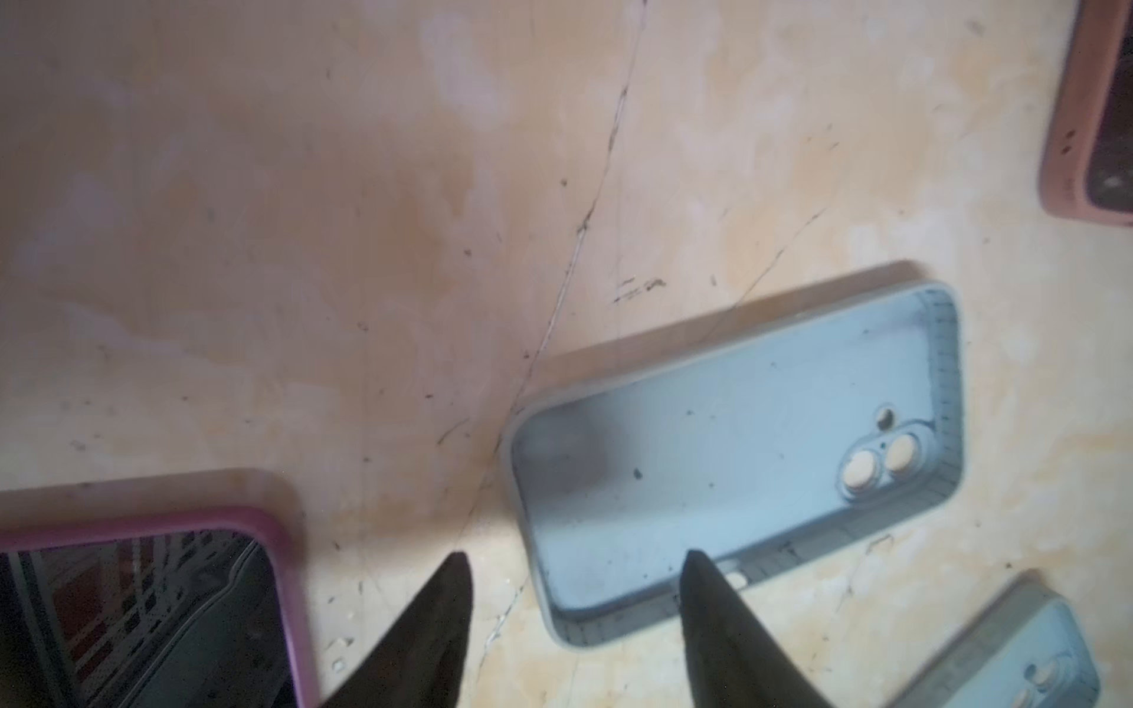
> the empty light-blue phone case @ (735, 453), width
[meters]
About 0.078m
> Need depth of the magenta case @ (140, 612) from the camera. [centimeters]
About 8.9cm
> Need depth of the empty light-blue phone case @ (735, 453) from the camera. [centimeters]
About 12.8cm
